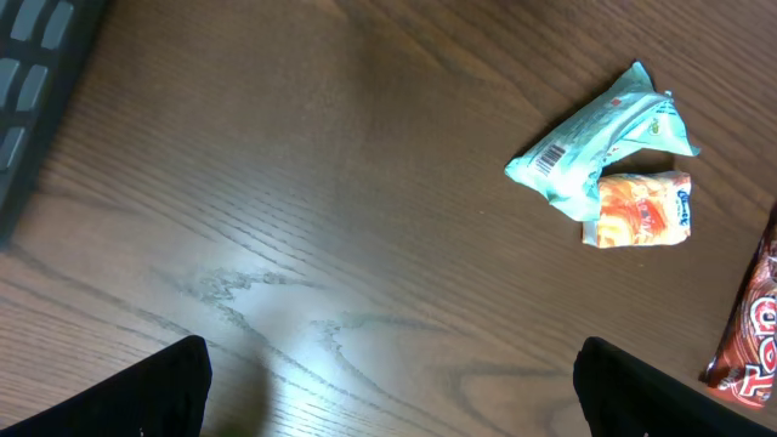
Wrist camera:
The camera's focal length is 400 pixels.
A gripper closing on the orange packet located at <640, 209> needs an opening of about 7 centimetres.
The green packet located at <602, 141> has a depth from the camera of 27 centimetres.
